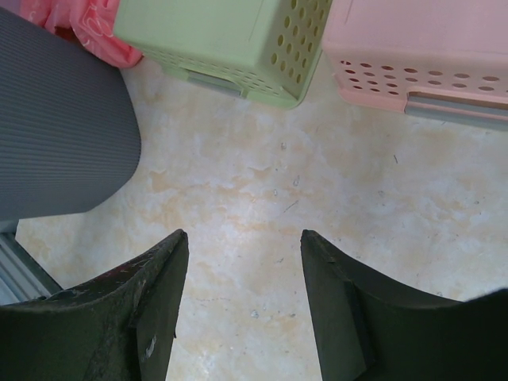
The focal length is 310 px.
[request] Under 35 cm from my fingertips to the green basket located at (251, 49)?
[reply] yes
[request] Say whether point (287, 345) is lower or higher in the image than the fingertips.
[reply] lower
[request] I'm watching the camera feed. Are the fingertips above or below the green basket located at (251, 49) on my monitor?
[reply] below
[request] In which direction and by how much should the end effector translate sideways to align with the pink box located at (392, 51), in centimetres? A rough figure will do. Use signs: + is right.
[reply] +9
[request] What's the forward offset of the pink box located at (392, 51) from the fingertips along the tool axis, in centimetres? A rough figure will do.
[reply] 11
